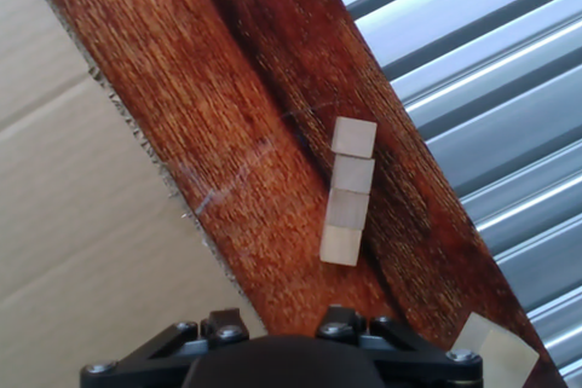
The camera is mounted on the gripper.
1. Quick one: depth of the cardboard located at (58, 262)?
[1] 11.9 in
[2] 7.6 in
1
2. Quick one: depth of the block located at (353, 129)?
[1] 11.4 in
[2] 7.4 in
1
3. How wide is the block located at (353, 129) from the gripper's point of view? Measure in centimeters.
2.1 cm
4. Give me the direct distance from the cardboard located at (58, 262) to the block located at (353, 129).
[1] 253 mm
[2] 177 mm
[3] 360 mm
2
